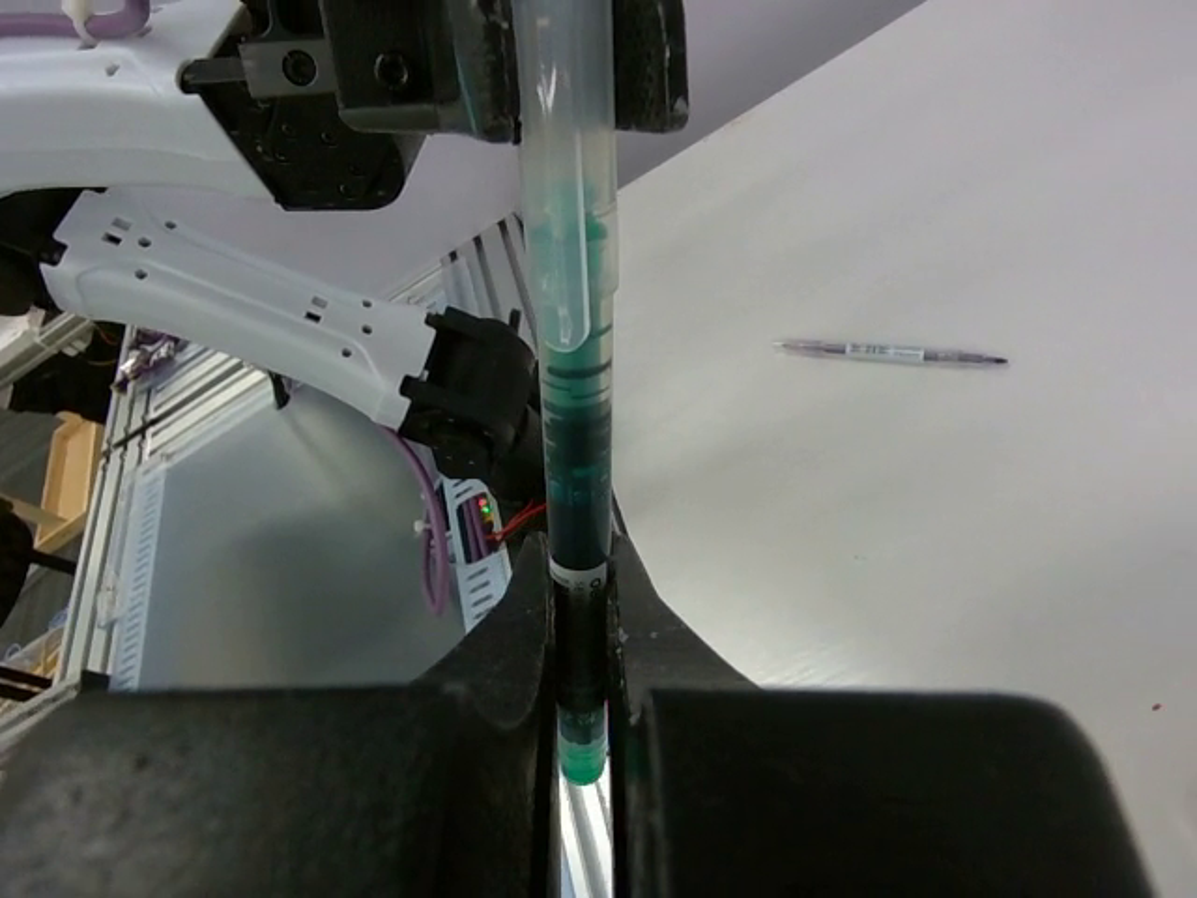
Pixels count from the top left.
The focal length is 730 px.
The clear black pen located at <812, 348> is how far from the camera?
approximately 0.497 meters

